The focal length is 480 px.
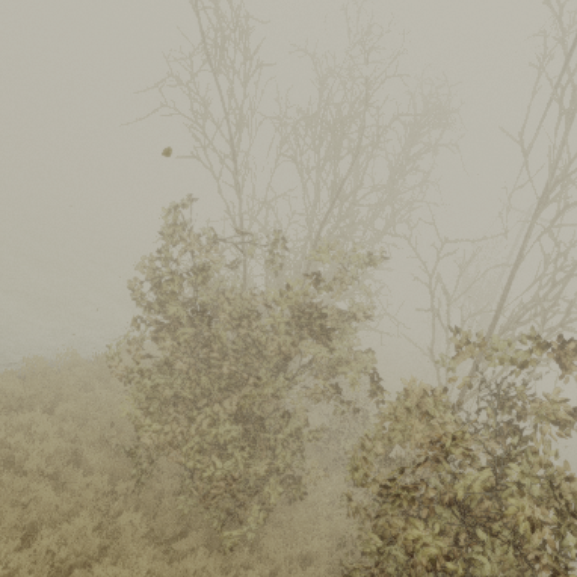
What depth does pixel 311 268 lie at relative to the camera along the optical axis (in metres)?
12.3

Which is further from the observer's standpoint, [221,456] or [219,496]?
[221,456]

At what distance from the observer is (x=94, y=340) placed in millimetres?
17792

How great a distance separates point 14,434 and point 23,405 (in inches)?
52.2

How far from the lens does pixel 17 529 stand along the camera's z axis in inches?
305

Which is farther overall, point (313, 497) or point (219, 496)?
point (313, 497)

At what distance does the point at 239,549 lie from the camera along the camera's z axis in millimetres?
8884

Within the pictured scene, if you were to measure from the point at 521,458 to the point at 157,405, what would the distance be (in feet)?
20.7

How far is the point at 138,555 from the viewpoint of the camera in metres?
7.68

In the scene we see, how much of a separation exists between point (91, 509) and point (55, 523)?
0.53 m

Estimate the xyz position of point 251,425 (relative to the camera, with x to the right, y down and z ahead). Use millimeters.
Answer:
(-592, 2421, 8433)

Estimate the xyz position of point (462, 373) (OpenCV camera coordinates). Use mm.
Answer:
(9322, 4593, 24394)

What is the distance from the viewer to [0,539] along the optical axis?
7286 millimetres

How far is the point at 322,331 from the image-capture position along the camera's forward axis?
737 cm

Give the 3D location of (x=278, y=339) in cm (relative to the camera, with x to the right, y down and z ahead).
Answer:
(-10, 82, 756)

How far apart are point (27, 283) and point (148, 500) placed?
55.6 feet

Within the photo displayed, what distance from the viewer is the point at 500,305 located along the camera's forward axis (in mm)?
9758

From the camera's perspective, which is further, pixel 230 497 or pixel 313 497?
pixel 313 497

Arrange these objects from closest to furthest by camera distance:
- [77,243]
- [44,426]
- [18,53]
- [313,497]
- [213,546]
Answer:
[213,546] < [44,426] < [313,497] < [77,243] < [18,53]

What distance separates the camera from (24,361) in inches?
502

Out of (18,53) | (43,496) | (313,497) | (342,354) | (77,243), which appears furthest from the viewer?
(18,53)
